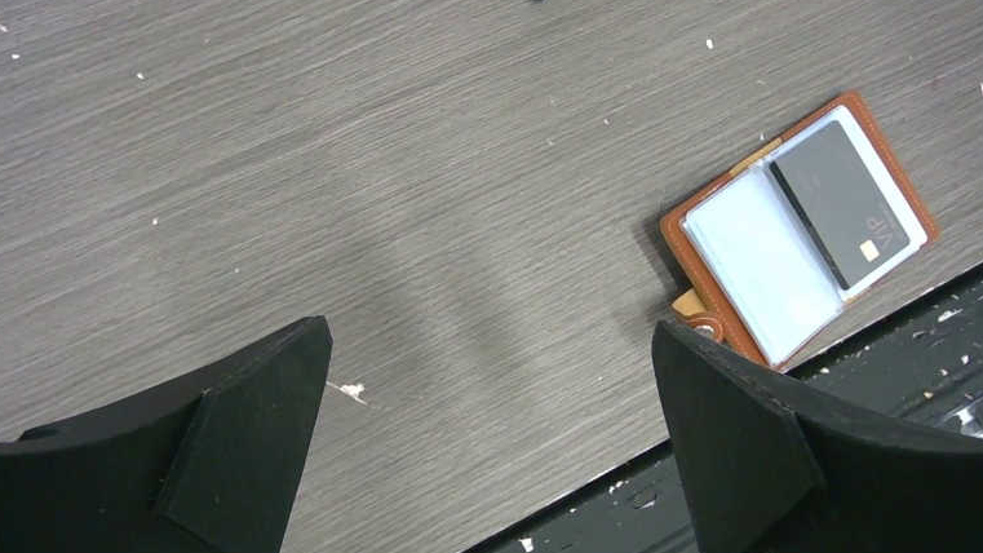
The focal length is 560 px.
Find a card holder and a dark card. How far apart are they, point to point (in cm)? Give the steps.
Card holder: pixel (707, 308), depth ≈ 29.3 cm
Dark card: pixel (820, 172), depth ≈ 31.5 cm
Gap across the image ≈ 10.5 cm
Depth gap = 31.5 − 29.3 = 2.2 cm
Distance = √(gap across the image² + depth gap²) = √(10.5² + 2.2²) = 10.7 cm
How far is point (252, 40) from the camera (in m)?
0.284
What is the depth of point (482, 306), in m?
0.293
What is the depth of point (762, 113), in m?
0.324
